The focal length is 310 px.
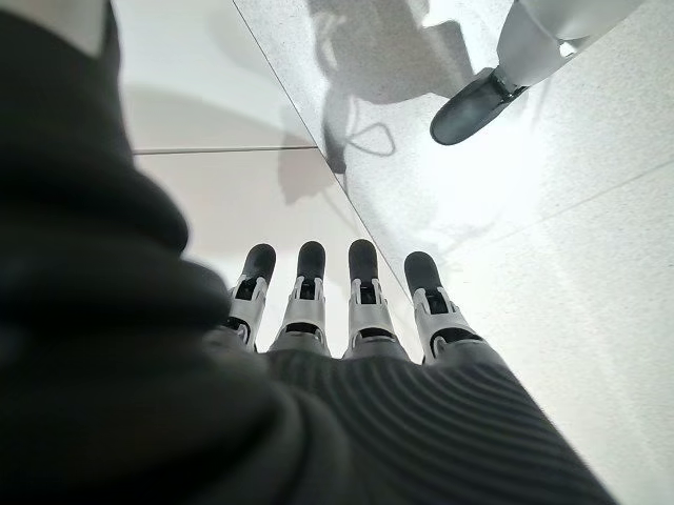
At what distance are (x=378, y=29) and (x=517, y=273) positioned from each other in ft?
1.516

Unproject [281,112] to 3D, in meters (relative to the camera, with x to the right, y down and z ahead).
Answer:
(-0.039, -0.196, 0.429)

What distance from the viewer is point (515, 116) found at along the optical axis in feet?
1.570

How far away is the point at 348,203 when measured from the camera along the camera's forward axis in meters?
0.483

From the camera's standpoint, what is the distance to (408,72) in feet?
1.617

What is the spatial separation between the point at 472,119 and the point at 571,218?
229mm

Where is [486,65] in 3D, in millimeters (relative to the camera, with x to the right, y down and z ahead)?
(260, -279, 460)

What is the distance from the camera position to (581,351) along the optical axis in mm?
551

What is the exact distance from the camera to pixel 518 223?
52.0 centimetres

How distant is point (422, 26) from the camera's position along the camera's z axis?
1.533 feet

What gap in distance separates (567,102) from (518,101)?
6.5 cm

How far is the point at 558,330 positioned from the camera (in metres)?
0.552

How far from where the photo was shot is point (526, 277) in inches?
21.31

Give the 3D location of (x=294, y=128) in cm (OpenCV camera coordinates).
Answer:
(-2.2, -17.8, 44.1)

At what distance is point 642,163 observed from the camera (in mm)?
450

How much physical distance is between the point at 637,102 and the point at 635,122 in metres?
0.027

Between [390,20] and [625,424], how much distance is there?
82.1 centimetres

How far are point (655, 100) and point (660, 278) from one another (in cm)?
27.2
